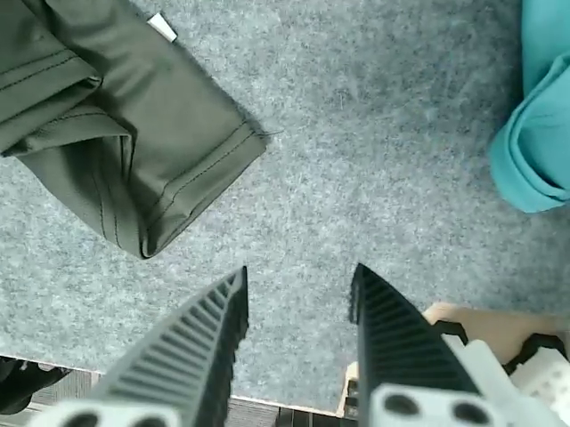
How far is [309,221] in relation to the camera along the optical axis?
0.722ft

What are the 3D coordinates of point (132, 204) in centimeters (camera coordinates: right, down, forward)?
(-7.8, -0.5, 20.9)

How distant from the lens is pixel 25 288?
0.819 feet

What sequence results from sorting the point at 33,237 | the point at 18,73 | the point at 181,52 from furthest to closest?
the point at 33,237 → the point at 181,52 → the point at 18,73

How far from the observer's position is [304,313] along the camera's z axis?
0.785 ft

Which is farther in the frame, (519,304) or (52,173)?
(519,304)

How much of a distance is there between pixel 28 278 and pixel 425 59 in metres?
0.256

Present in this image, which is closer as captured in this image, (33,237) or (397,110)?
(397,110)

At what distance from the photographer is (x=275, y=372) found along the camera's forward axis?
10.01 inches

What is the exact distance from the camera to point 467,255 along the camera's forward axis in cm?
21.6

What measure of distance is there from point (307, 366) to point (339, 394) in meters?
0.028

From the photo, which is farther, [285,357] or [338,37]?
[285,357]

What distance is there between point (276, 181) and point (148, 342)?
13.4 centimetres

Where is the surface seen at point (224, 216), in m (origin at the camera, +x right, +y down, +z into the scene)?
(-0.033, 0.001, 0.224)

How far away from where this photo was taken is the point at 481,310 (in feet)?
0.719

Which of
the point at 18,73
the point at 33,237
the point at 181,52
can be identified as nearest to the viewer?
the point at 18,73

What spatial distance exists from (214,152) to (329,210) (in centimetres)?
6.8

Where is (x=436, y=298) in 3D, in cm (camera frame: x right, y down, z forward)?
(8.5, 4.7, 22.4)

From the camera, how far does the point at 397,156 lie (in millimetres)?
205

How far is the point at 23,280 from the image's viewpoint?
0.248 m

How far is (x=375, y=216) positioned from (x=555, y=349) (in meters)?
0.132

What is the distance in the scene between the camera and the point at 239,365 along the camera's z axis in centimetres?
25.5

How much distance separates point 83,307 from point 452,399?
236 millimetres
